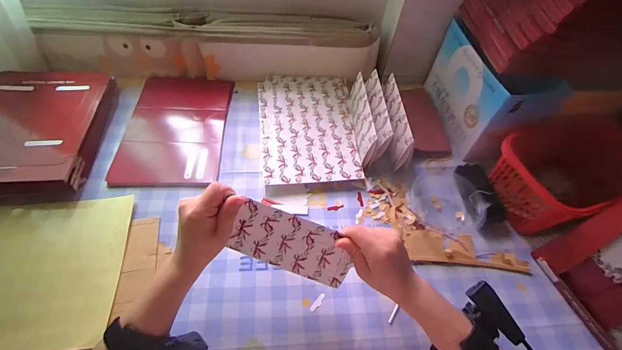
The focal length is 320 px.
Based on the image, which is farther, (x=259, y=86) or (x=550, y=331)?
(x=259, y=86)

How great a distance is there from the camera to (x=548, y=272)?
479mm

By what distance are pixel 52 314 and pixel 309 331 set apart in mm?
324

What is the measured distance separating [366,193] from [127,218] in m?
0.38

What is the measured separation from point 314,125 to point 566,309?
0.49m

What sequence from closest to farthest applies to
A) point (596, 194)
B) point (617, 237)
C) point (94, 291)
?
point (617, 237) → point (94, 291) → point (596, 194)

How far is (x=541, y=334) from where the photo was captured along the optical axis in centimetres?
43.4

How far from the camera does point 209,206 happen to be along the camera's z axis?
0.33m

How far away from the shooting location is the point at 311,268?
15.44 inches

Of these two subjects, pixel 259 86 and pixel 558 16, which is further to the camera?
pixel 259 86

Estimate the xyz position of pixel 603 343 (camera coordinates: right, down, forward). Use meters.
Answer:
(0.392, 0.226, 0.423)

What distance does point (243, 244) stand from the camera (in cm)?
38.1

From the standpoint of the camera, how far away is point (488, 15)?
20.66 inches

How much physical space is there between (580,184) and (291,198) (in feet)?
1.73

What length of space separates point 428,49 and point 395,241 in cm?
47.6

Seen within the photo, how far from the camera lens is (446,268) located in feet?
1.56

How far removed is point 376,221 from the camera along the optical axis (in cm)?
51.9

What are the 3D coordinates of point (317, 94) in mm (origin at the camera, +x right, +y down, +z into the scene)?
(14, -168, 661)

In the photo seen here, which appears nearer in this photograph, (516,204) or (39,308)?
(39,308)

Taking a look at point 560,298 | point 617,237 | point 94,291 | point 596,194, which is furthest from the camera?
point 596,194

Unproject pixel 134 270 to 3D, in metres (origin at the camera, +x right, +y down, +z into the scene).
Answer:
(-0.246, 0.133, 0.440)

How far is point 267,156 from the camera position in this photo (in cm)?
56.1

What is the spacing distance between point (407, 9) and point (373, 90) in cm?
16.3
